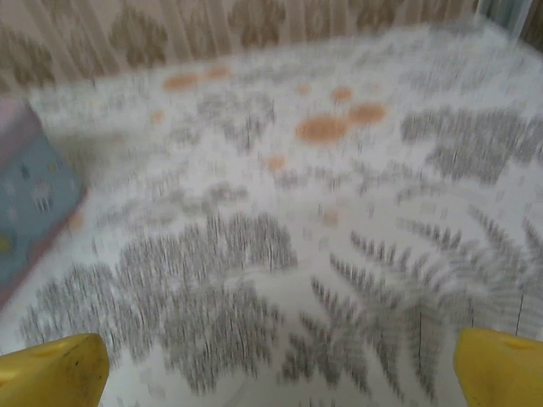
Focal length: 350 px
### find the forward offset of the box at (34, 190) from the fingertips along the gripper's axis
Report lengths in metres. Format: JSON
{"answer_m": 0.133}

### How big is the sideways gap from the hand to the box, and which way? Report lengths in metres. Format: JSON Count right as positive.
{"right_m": -0.151}

